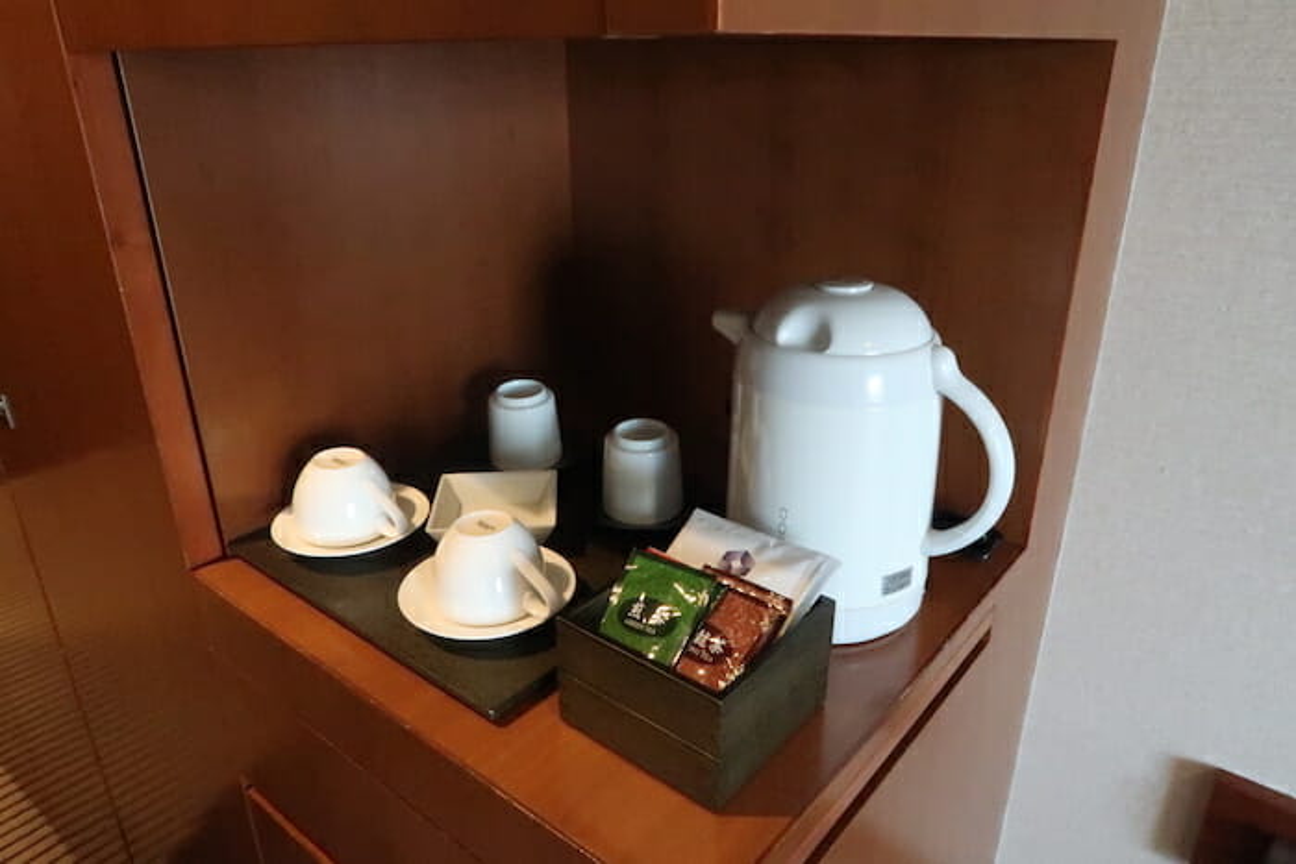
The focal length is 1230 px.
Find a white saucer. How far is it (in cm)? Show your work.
Location: (445, 628)
Edges: (400, 611), (574, 592)
Span in pixels = √((574 - 400)² + (611 - 592)²) = 175 px
Physical span ≈ 14.4 cm
Depth = focal length × physical span / span in pixels = 1230 × 14.4 / 175 = 101.2 cm
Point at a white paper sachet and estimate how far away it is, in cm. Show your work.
Location: (754, 559)
Edges: (680, 530), (822, 585)
Span in pixels = √((822 - 680)² + (585 - 530)²) = 152 px
Physical span ≈ 11.5 cm
Depth = focal length × physical span / span in pixels = 1230 × 11.5 / 152 = 93.1 cm
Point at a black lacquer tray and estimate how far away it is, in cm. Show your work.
Location: (426, 654)
Edges: (230, 554), (667, 539)
Span in pixels = √((667 - 230)² + (554 - 539)²) = 437 px
Physical span ≈ 36.5 cm
Depth = focal length × physical span / span in pixels = 1230 × 36.5 / 437 = 102.7 cm
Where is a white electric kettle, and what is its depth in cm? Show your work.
Location: (852, 441)
Edges: (808, 289), (904, 622)
Span in pixels = √((904 - 808)² + (622 - 289)²) = 347 px
Physical span ≈ 26.4 cm
Depth = focal length × physical span / span in pixels = 1230 × 26.4 / 347 = 93.6 cm
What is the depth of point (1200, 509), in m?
1.086
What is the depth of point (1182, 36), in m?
0.988
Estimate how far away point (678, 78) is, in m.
1.210
